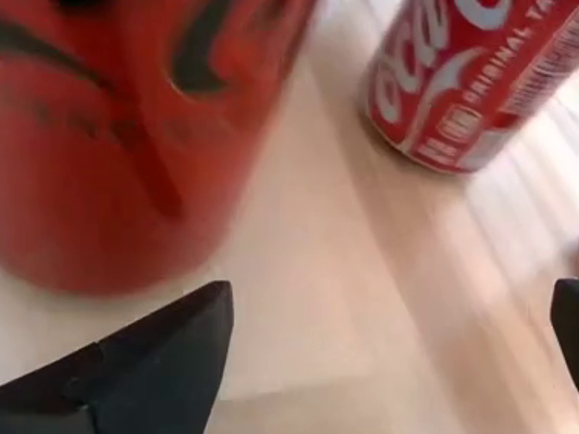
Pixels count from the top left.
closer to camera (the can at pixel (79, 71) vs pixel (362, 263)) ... the can at pixel (79, 71)
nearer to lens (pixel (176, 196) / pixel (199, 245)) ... pixel (176, 196)
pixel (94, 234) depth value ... 11 centimeters
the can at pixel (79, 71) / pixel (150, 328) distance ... 4 centimeters
